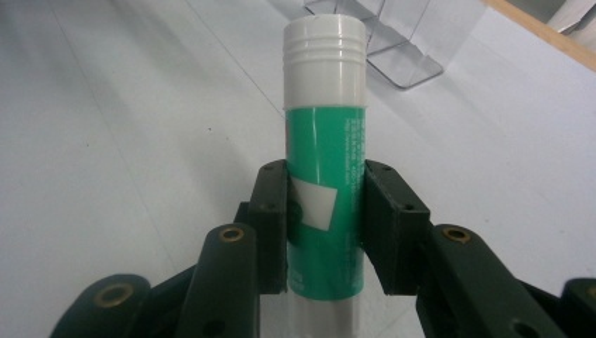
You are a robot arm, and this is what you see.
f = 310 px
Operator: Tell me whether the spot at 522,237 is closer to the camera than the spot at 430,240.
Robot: No
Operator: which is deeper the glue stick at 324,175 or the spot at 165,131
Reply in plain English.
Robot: I think the spot at 165,131.
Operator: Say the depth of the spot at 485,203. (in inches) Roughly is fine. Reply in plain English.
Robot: Maybe 7 inches.
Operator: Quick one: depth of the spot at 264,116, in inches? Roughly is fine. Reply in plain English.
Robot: The camera is 8 inches from the spot at 264,116.
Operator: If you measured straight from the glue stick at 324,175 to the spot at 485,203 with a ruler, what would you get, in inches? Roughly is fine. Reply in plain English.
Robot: It's about 5 inches.
